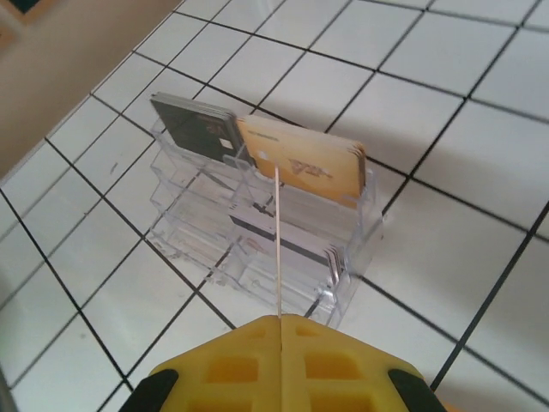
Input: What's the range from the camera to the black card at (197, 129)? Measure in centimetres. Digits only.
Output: 27
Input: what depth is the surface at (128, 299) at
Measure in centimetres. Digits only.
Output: 34
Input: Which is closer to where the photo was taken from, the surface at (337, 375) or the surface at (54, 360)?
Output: surface at (337, 375)
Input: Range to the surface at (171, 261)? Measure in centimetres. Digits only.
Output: 35
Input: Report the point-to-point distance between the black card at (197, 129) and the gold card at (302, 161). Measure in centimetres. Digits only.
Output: 10
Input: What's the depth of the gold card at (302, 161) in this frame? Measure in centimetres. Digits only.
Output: 22
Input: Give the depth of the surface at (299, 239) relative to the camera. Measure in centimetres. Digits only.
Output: 23
